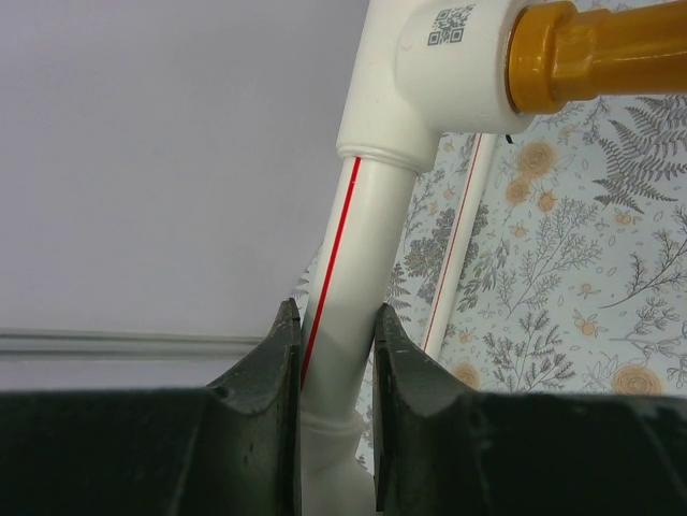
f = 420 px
What's the camera depth reading for the surface at column 588, row 31? Answer in cm.
about 9.5 cm
I'm wondering how far the surface at column 342, row 70 is from the white rail pipe at column 349, row 269. Answer in cm.
about 52.3 cm
